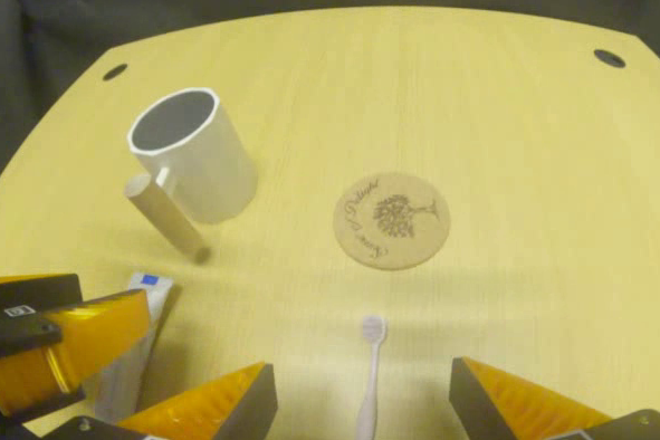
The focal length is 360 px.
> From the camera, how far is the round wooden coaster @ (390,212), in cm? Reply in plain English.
From the viewpoint of this photo, the round wooden coaster @ (390,212) is 27.5 cm away.
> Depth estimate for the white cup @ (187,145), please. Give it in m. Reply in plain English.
Along the camera's viewing axis, the white cup @ (187,145) is 0.209 m out.
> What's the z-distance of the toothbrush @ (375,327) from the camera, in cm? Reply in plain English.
The toothbrush @ (375,327) appears at a camera distance of 22.3 cm.
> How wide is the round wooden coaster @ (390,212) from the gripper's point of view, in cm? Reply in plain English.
The breadth of the round wooden coaster @ (390,212) is about 8.8 cm.
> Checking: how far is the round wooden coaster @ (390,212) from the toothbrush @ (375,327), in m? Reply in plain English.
Going straight from the round wooden coaster @ (390,212) to the toothbrush @ (375,327) covers 0.100 m.
